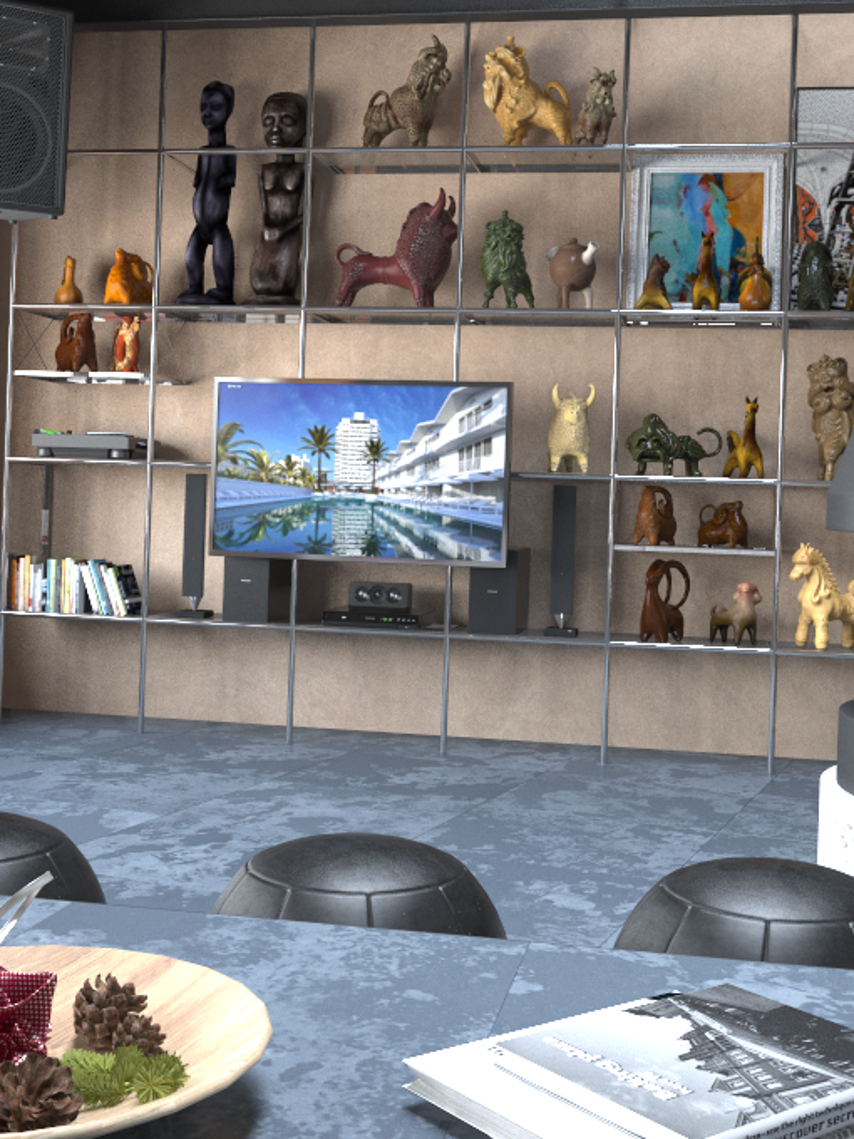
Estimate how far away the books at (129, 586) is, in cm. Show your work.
Opposite edges: (123, 564), (137, 615)
Actual size ~ 19.8 cm
Size in pixels = sqrt((137 - 123)**2 + (615 - 564)**2) = 53 px
Focal length ~ 1480 px
Depth = focal length * actual size / size in pixels = 1480 * 19.8 / 53 = 552.9 cm
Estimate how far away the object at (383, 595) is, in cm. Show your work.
Opposite edges: (347, 596), (411, 598)
Actual size ~ 23.5 cm
Size in pixels = sqrt((411 - 347)**2 + (598 - 596)**2) = 64 px
Depth = focal length * actual size / size in pixels = 1480 * 23.5 / 64 = 543.4 cm
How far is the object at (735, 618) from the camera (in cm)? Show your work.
Opposite edges: (738, 584), (738, 646)
Actual size ~ 21.6 cm
Size in pixels = 646 - 584 = 62 px
Depth = focal length * actual size / size in pixels = 1480 * 21.6 / 62 = 515.6 cm
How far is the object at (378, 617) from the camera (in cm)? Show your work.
Opposite edges: (322, 616), (422, 620)
Actual size ~ 36.8 cm
Size in pixels = sqrt((422 - 322)**2 + (620 - 616)**2) = 100 px
Depth = focal length * actual size / size in pixels = 1480 * 36.8 / 100 = 544.6 cm
